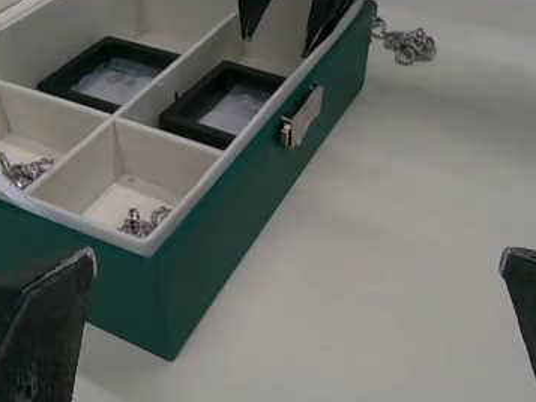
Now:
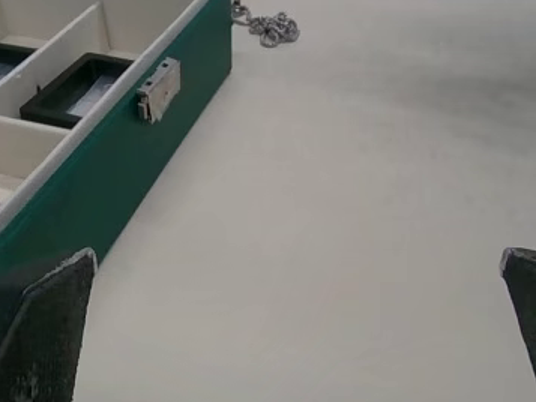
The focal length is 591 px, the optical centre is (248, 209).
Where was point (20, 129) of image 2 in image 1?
[161, 140]
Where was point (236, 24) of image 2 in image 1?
[372, 38]
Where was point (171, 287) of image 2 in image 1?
[294, 313]
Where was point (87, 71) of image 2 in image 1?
[223, 79]
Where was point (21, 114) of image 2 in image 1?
[161, 122]
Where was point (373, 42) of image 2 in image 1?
[514, 66]
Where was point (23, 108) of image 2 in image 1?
[162, 116]
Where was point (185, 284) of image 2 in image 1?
[308, 312]
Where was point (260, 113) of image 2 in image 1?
[391, 136]
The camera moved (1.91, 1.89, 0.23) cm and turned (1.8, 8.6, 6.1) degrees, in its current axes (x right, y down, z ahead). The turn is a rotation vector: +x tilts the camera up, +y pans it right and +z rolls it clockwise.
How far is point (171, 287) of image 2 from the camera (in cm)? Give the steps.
In image 1: (294, 313)
Lens distortion: small
Without the rotation = (294, 313) rotated by (-1.8, -8.6, -6.1) degrees = (217, 331)
Disparity in x = 217 - 171 = 46 px
Pixels from centre = 217 - 248 = -31 px
Depth = (focal length * move right - pixels from centre * move ahead) / disparity = (591 * 1.91 - (-31) * 0.23) / 46 = (1128.81 - (-7.13)) / 46 = 1135.94 / 46 = 24.7 cm
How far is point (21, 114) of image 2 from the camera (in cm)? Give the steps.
In image 1: (161, 122)
Lens distortion: small
Without the rotation = (161, 122) rotated by (-1.8, -8.6, -6.1) degrees = (60, 153)
Disparity in x = 60 - 21 = 39 px
Pixels from centre = 60 - 248 = -188 px
Depth = (focal length * move right - pixels from centre * move ahead) / disparity = (591 * 1.91 - (-188) * 0.23) / 39 = (1128.81 - (-43.24)) / 39 = 1172.05 / 39 = 30.1 cm
